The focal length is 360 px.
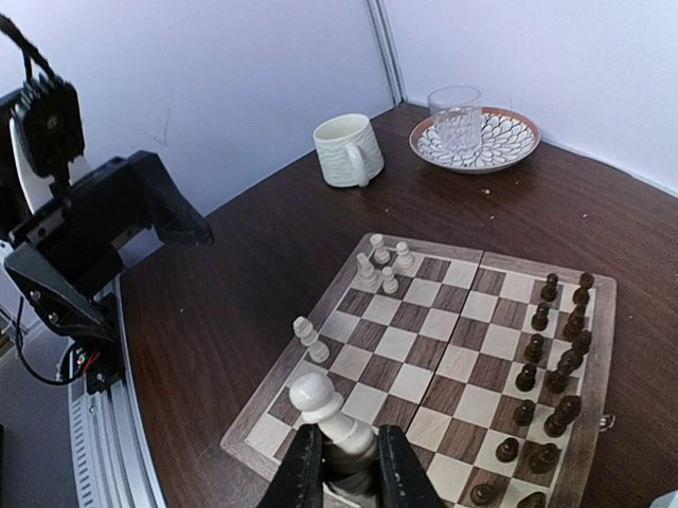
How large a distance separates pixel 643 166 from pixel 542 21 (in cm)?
26.6

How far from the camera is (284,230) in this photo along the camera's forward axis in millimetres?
524

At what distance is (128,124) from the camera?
529 mm

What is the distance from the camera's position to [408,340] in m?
0.308

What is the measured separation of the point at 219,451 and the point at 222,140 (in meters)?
0.546

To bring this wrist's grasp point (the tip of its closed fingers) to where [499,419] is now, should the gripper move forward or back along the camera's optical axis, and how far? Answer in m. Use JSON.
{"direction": "forward", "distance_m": 0.141}

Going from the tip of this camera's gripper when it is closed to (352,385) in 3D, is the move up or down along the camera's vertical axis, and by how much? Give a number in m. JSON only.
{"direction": "down", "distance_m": 0.060}

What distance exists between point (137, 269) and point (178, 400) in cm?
32.1

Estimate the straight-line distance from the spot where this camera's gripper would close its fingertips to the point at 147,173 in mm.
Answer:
200

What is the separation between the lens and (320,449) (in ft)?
0.269

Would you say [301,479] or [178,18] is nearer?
[301,479]

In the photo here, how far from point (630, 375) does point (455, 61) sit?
0.607 m

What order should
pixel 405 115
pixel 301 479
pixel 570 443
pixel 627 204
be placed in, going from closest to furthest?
pixel 301 479
pixel 570 443
pixel 627 204
pixel 405 115

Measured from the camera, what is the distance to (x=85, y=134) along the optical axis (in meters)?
0.490

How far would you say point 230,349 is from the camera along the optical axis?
1.272 ft

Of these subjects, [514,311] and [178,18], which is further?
[178,18]

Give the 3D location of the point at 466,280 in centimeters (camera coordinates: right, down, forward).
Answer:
(11.9, 2.9, 33.5)

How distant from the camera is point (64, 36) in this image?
38.9cm

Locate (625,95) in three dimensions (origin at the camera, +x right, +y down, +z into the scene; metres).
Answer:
(0.397, -0.219, 0.366)

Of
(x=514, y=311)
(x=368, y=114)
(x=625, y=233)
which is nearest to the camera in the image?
(x=514, y=311)

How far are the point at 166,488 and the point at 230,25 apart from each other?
70.4 cm

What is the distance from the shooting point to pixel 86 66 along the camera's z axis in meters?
0.438

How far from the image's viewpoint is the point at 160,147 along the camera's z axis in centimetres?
58.1

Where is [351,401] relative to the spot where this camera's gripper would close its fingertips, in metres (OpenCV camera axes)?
(0.004, 0.070, 0.188)

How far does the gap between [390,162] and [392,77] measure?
32.4cm

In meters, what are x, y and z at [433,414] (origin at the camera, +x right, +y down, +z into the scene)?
(0.069, 0.126, 0.252)

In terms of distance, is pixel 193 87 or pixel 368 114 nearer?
pixel 193 87
